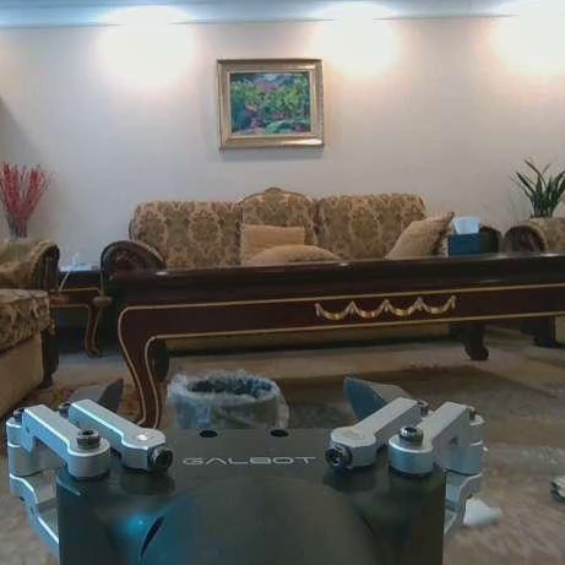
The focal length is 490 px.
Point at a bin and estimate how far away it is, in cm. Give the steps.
Position in the image: (204, 402)
Endpoints: (168, 403), (283, 398)
Size in pixels = √((283 − 168)² + (403 − 398)²) = 115 px
Physical size ≈ 24.1 cm
Distance = focal length × physical size ÷ size in pixels = 490 × 24.1 ÷ 115 = 102.7 cm
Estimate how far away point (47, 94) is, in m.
3.60
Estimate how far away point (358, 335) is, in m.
2.82
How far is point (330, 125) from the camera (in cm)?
374.3
